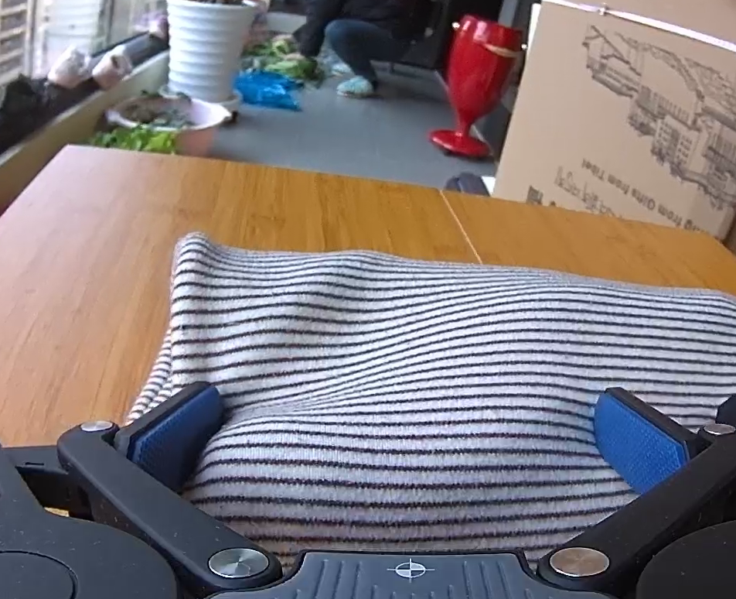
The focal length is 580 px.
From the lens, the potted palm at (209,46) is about 173.3 cm away.
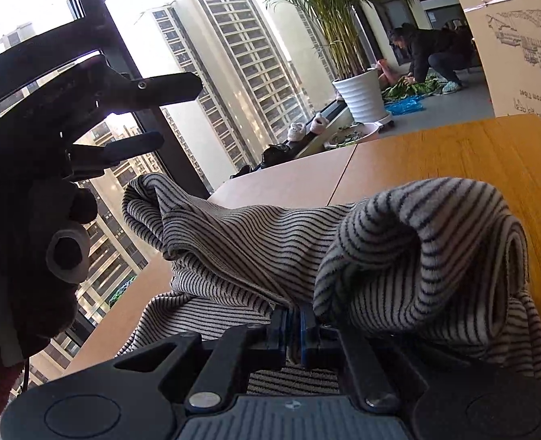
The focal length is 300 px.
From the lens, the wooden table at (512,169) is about 20.2 cm away.
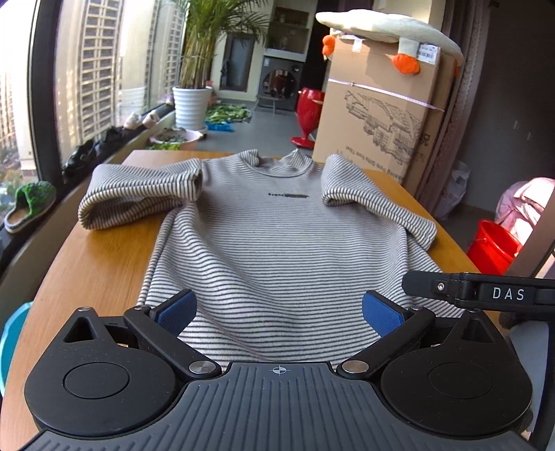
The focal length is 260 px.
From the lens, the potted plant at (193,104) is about 174.8 cm away.
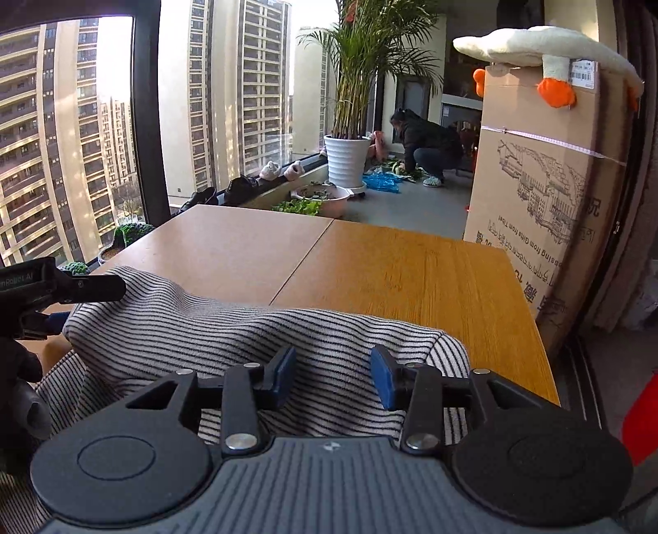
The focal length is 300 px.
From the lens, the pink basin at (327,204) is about 163.9 cm away.
